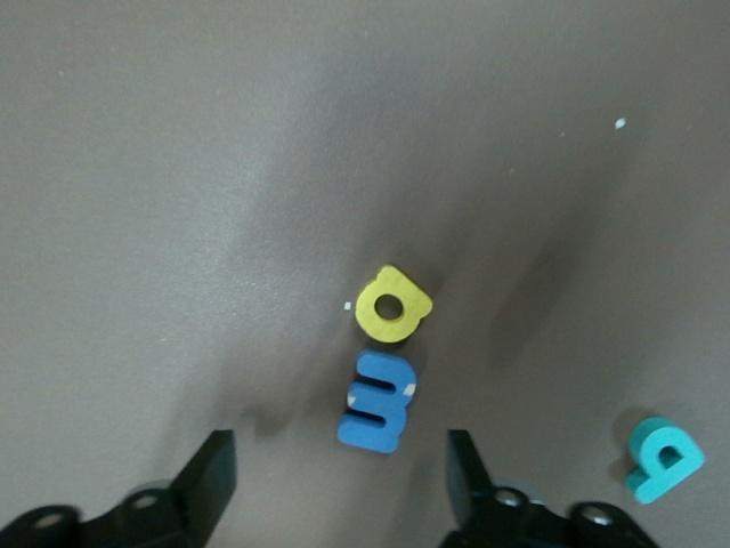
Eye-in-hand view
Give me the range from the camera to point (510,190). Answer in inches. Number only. 6.6
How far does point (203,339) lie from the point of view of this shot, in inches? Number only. 6.7
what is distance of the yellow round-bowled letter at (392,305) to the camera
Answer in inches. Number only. 6.8
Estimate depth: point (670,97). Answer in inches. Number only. 6.5
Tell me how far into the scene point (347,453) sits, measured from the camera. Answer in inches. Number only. 7.0
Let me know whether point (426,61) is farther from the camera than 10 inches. no
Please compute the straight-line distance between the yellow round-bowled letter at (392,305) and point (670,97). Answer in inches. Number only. 5.2
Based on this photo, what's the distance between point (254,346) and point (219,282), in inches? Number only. 1.1
